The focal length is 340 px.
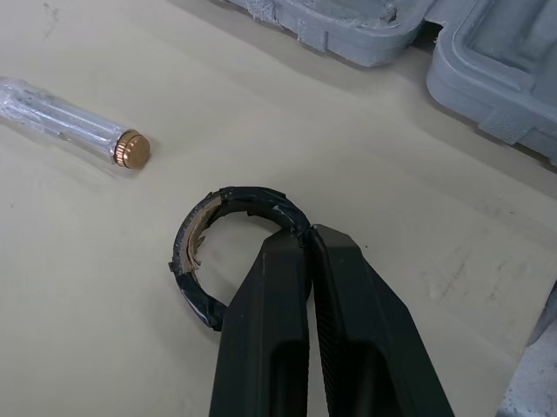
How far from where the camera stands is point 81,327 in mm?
95

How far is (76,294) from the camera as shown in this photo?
98mm

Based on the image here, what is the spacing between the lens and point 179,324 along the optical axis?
92mm

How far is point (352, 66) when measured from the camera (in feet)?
0.412

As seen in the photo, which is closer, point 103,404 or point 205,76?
point 103,404

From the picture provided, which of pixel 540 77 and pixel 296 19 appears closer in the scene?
pixel 540 77

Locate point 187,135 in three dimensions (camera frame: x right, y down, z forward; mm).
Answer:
(-31, -25, 118)

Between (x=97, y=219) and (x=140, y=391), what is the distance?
0.173 feet

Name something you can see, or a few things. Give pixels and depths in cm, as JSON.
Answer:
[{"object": "tape roll", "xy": [248, 192], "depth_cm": 10.1}]

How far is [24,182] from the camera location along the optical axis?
11.5 centimetres

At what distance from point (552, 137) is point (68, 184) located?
156 mm

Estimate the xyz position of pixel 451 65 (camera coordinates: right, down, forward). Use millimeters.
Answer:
(57, -47, 110)

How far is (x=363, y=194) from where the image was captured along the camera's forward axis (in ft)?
0.351

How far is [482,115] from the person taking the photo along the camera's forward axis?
0.372 ft

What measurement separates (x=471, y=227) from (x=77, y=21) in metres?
0.173

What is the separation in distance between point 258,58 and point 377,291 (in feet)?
0.328

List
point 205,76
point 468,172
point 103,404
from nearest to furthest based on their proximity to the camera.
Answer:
point 103,404, point 468,172, point 205,76

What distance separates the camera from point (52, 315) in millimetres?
97
